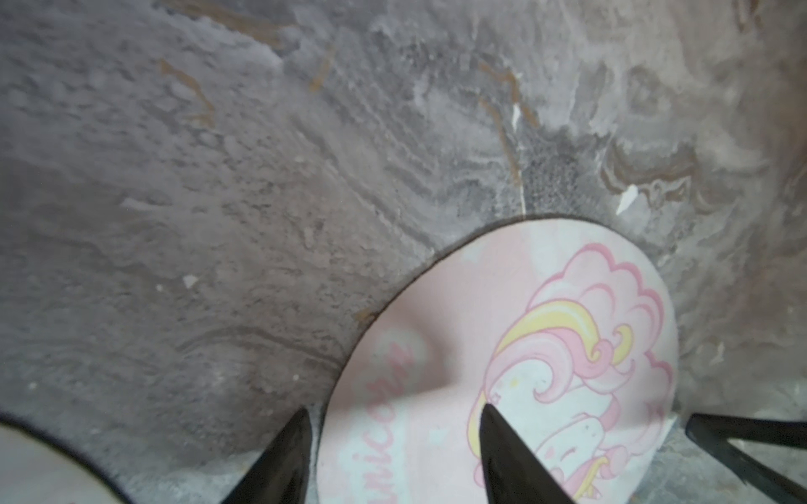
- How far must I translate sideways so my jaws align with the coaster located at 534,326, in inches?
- Close to 2.1 inches to the right.
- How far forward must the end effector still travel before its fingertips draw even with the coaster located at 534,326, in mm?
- About 27 millimeters along the axis.
